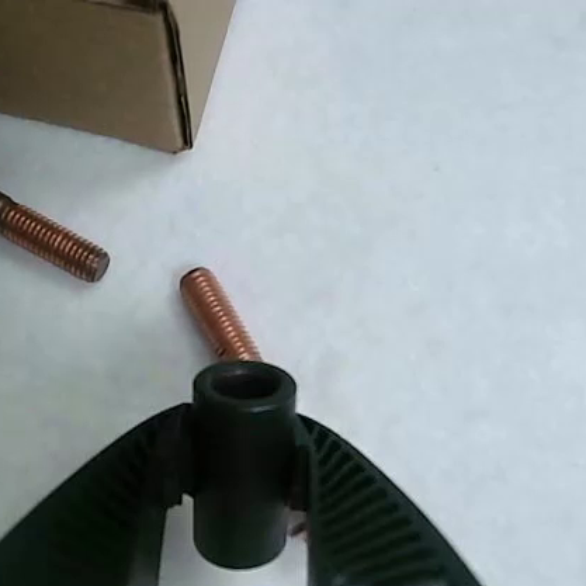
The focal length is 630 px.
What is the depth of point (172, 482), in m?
0.117
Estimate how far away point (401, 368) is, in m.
0.160
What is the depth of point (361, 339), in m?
0.162
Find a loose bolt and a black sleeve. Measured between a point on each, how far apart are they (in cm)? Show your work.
Loose bolt: at (219, 312), depth ≈ 15.5 cm
Black sleeve: at (245, 515), depth ≈ 12.4 cm
Gap in the image plane ≈ 4.1 cm
Depth gap = 15.5 − 12.4 = 3.1 cm
Total distance = √(gap in the image plane² + depth gap²) = √(4.1² + 3.1²) = 5.1 cm
